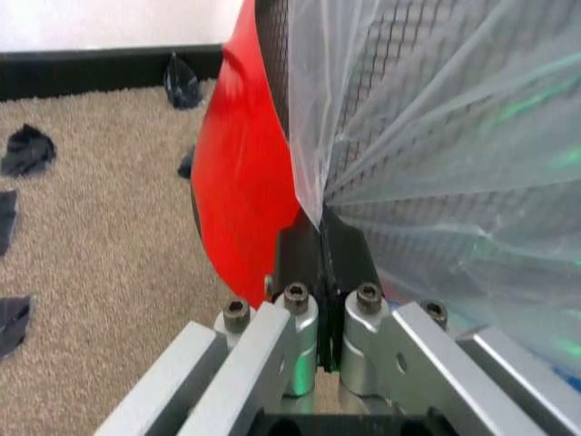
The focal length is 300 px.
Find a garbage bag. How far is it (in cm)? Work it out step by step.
Pixel: (180, 81)
Endpoints: (165, 85), (195, 76)
Apparent size = sqrt((195 - 165)^2 + (85 - 76)^2) = 31 px
Real size: about 4.7 cm
Depth = focal length * real size / apparent size = 300 * 4.7 / 31 = 45.5 cm
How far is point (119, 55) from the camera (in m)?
0.408
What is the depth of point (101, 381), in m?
0.296
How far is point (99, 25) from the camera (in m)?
0.374
